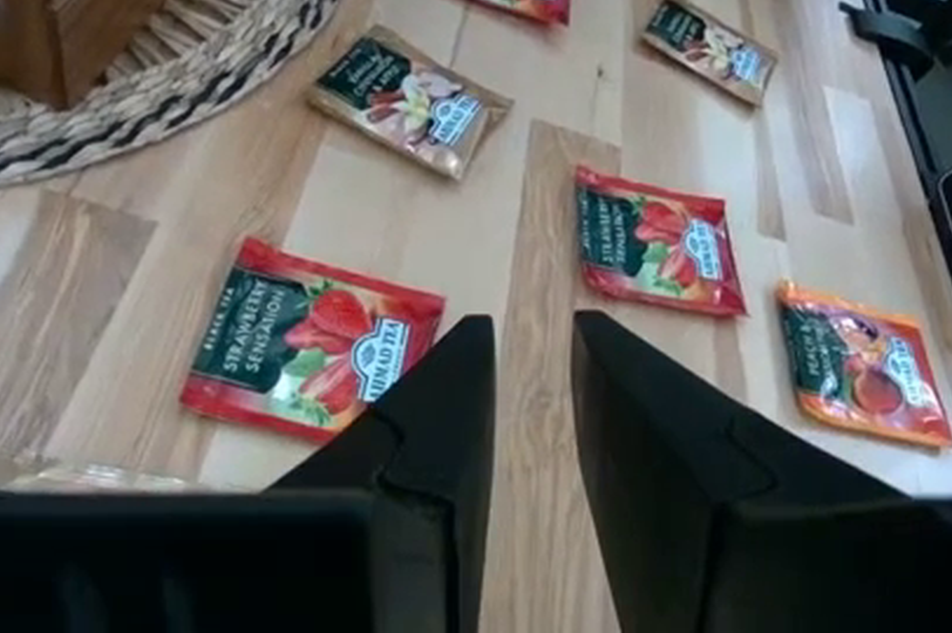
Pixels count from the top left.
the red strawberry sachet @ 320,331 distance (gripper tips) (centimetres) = 16.4
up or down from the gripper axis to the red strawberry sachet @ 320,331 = down
